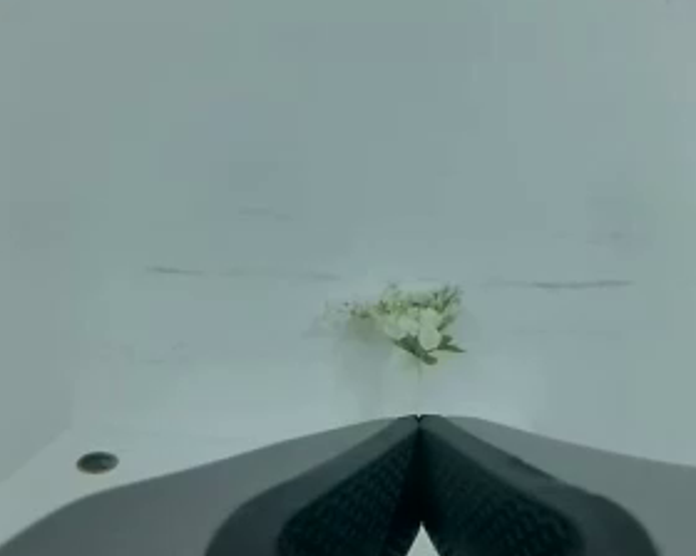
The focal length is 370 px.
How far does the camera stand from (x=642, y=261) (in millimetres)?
742

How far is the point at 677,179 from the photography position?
742mm

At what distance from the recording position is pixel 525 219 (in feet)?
2.320

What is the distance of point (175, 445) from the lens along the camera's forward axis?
0.672m

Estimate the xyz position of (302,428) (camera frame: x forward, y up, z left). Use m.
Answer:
(0.694, -0.277, 0.089)

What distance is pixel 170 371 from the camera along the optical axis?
2.195 ft

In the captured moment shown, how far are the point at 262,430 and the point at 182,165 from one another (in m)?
0.495

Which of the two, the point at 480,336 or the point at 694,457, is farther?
the point at 694,457

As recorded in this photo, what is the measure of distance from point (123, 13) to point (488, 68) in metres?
0.775

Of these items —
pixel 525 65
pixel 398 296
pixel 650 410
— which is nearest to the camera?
pixel 398 296

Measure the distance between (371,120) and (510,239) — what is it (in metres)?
0.368

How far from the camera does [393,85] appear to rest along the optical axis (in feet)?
2.191

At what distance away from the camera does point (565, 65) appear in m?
0.695

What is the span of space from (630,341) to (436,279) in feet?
1.754

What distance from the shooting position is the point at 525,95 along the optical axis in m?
0.691

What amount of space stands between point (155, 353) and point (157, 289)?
0.376 ft

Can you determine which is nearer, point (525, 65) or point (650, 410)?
point (525, 65)

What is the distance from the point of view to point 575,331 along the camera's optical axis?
734mm

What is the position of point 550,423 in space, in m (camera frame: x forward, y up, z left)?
(0.742, -0.339, -0.432)

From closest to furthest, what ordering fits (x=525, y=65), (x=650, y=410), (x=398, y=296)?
(x=398, y=296) → (x=525, y=65) → (x=650, y=410)

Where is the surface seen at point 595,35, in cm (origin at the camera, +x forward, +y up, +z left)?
(69.7, 61.9, -61.7)

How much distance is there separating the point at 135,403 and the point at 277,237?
0.403 meters

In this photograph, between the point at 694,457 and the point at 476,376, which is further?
the point at 694,457
